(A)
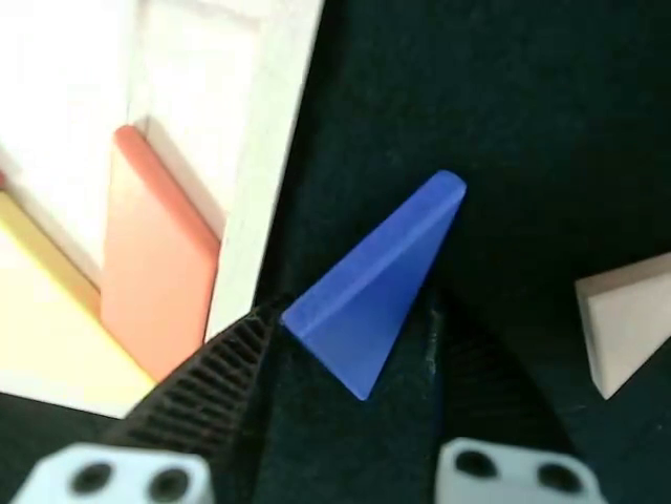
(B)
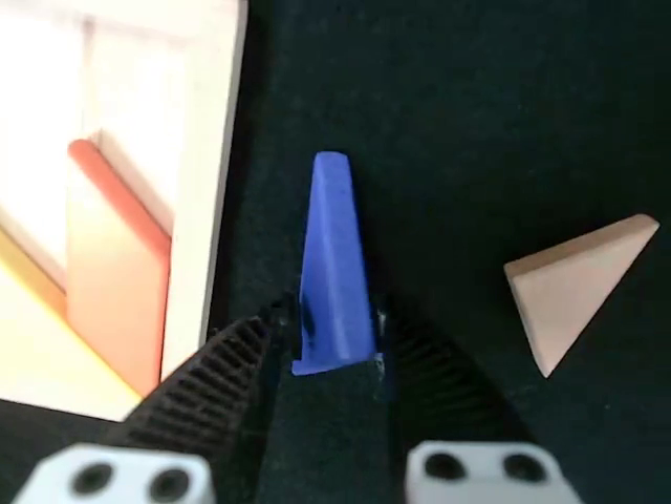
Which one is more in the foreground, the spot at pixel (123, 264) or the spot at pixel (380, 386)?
That would be the spot at pixel (123, 264).
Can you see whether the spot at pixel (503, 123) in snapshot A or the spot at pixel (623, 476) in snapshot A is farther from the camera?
The spot at pixel (623, 476) in snapshot A is more distant.
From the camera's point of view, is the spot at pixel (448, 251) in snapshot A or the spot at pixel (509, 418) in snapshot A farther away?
The spot at pixel (448, 251) in snapshot A lies farther out.
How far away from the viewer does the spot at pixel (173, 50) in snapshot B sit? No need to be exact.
About 104mm.
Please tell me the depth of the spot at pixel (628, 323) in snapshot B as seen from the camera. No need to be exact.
About 132mm from the camera.
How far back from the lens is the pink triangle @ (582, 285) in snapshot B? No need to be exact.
The pink triangle @ (582, 285) in snapshot B sits about 117mm away.
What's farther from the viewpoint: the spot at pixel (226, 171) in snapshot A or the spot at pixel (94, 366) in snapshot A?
The more distant is the spot at pixel (94, 366) in snapshot A.
